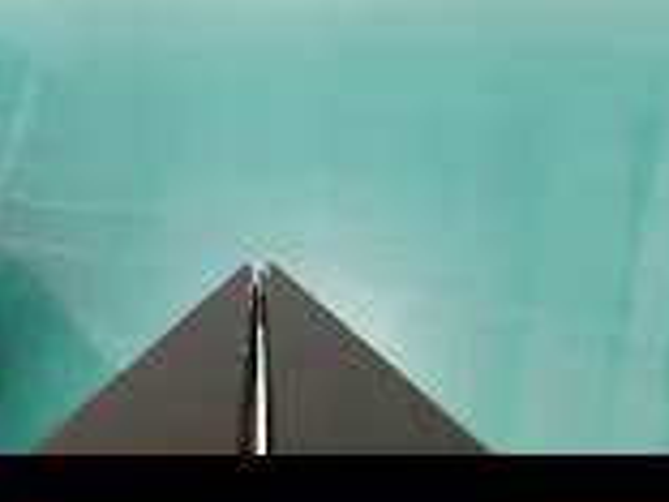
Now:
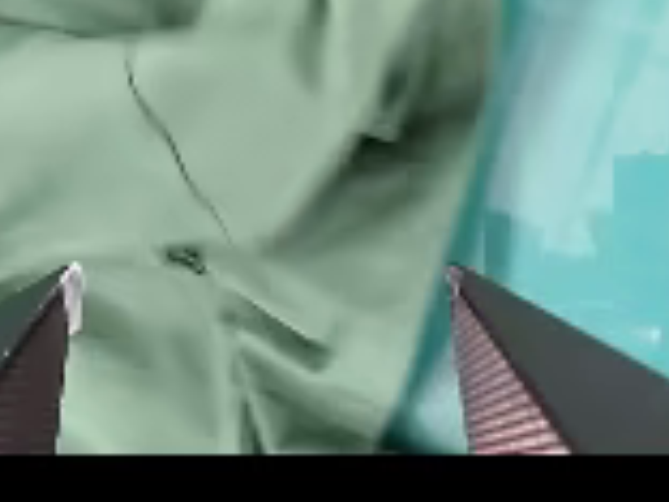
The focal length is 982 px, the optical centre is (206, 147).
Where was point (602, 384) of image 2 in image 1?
on the gripper
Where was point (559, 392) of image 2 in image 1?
on the gripper
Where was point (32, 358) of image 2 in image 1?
on the gripper
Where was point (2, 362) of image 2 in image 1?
on the gripper
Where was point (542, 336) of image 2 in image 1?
on the gripper
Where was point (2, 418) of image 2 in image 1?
on the gripper
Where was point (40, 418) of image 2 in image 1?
on the gripper
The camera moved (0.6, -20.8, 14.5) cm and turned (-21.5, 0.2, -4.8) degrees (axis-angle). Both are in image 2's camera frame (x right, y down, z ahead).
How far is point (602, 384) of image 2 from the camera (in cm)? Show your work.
Match in image 1: it moves with the camera, so can't triangulate
Depth by eye ≈ 12.3 cm
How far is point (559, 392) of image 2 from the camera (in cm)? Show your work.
Match in image 1: it moves with the camera, so can't triangulate
Depth by eye ≈ 12.9 cm
